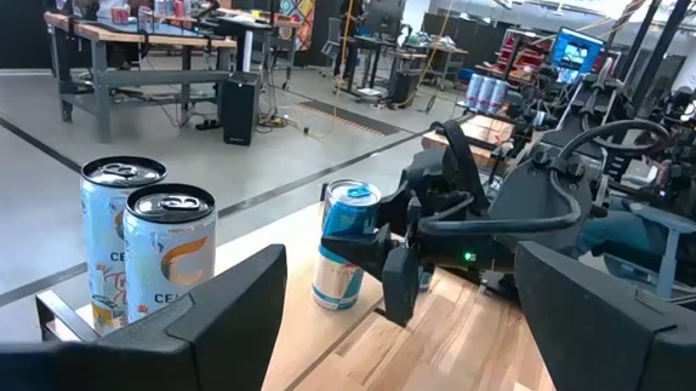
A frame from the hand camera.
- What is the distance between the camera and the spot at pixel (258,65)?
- About 13.7 feet.
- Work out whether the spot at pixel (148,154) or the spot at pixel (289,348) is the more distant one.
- The spot at pixel (148,154).
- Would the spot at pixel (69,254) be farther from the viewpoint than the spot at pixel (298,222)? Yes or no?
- Yes.
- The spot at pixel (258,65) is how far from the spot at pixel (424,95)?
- About 8.3 feet.
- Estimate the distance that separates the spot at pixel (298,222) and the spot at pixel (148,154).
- About 9.5 feet.
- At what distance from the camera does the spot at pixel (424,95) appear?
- About 18.6 feet.
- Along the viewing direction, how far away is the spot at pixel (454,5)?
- About 16.3 feet.
